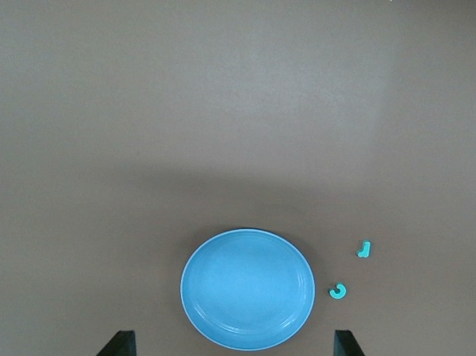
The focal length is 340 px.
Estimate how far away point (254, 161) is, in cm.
47.1
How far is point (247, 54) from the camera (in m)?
0.437
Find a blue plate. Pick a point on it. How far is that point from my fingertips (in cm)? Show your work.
Where the fingertips would meet: pixel (236, 337), depth ~ 16.4 cm
Blue plate: pixel (247, 281), depth ~ 51.1 cm
Ahead = object depth - fingertip depth = 51.1 - 16.4 = 34.7 cm
Right of the fingertips ~ -0.4 cm
Down from the fingertips ~ 4.5 cm
Total distance = sqrt(ahead**2 + right**2 + down**2) = sqrt(34.7**2 + (-0.4)**2 + 4.5**2) = 35.0 cm
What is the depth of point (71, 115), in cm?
45.7
